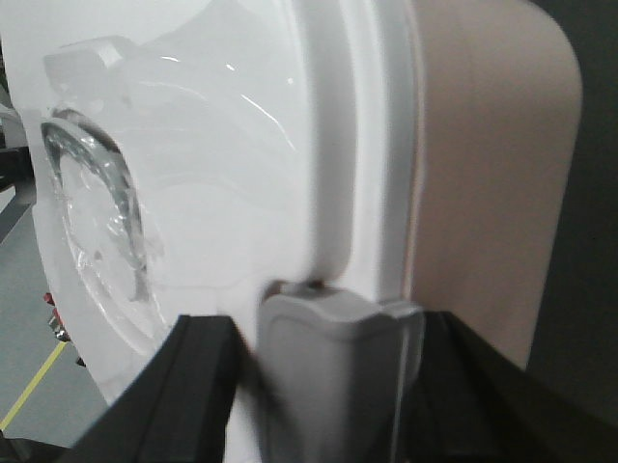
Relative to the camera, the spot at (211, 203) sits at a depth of 4.7 inches.
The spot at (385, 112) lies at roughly 3.3 inches from the camera.
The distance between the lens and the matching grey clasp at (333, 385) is 3.5 inches.
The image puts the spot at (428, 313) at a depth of 3.9 inches.
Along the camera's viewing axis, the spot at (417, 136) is 3.4 inches out.
